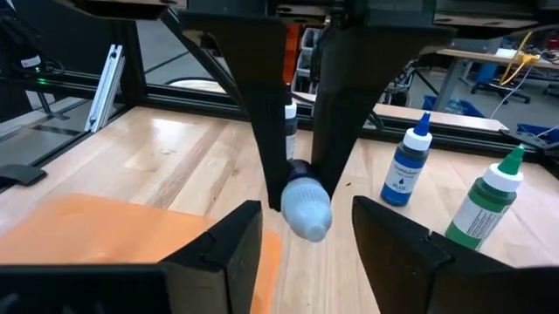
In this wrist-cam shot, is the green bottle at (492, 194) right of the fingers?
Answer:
Yes
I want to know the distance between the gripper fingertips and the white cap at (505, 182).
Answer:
~9.2 inches
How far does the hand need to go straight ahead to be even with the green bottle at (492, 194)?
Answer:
~5.2 inches
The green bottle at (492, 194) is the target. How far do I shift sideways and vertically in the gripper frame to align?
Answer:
7.2 inches right; 2.6 inches down
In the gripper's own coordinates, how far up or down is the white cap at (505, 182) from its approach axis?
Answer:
2.0 inches down
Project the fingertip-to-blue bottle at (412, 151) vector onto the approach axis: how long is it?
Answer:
~7.5 inches
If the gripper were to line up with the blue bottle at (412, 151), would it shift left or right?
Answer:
Right
